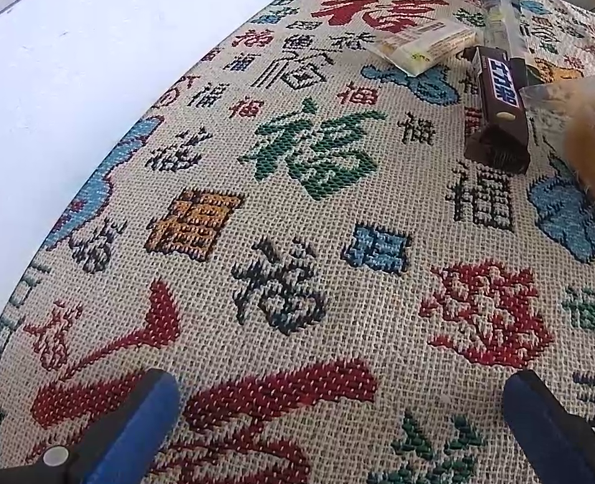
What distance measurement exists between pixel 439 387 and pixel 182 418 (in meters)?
0.080

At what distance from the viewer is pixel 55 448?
0.066 metres

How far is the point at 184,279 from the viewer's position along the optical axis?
0.451 feet

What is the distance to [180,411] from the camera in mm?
108

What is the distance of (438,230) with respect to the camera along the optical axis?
14.1cm

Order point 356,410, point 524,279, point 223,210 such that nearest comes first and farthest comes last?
point 356,410, point 524,279, point 223,210

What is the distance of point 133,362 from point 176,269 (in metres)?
0.039

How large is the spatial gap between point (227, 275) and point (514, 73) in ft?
0.607

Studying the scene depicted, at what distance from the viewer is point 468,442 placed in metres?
0.093

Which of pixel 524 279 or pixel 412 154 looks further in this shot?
pixel 412 154

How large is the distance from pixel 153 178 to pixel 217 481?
0.443 feet

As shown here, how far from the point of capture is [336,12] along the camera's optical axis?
0.289 metres

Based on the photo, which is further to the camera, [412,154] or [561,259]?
[412,154]

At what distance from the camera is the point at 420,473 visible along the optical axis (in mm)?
90

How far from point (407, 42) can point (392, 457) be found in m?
0.223

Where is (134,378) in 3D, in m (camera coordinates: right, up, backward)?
(-0.056, -0.045, -0.115)

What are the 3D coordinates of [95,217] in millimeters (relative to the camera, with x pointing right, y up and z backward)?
(-95, 12, -162)

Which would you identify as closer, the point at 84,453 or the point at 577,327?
the point at 84,453

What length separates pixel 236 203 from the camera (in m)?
0.159

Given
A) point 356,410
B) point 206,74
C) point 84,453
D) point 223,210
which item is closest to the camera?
point 84,453

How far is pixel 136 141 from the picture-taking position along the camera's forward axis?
194mm

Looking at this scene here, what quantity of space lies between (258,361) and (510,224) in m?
0.112

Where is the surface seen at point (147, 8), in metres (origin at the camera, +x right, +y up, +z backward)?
(-0.088, 0.132, -0.177)
